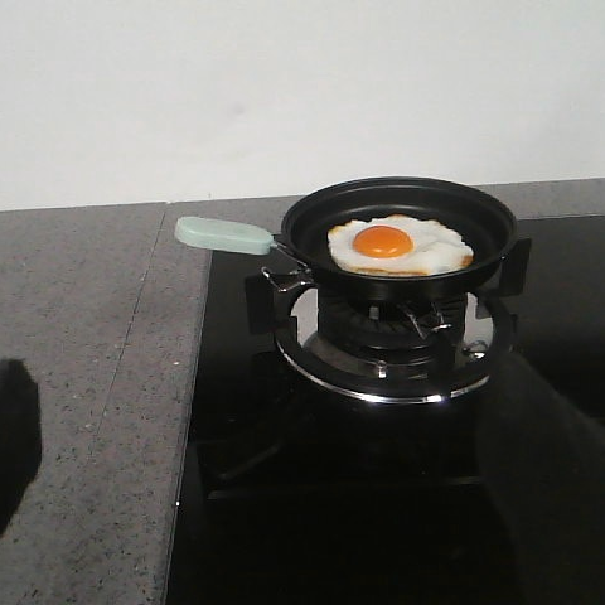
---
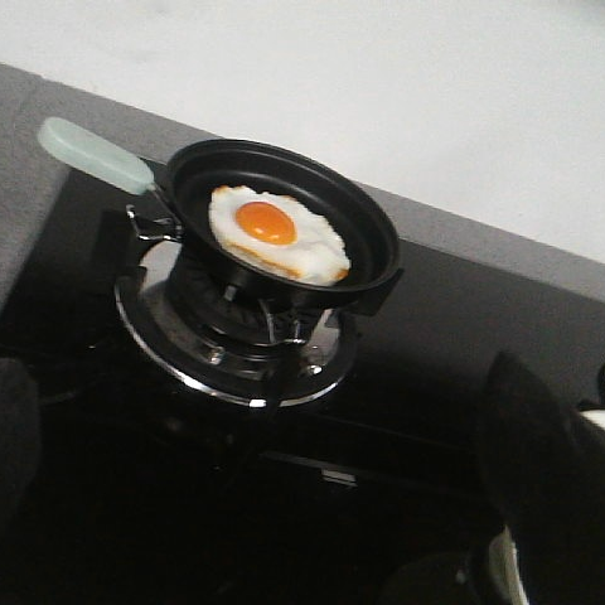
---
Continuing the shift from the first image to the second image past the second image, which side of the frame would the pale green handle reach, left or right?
left

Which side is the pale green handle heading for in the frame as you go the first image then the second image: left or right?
left

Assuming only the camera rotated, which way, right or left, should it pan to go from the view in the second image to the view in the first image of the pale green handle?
left

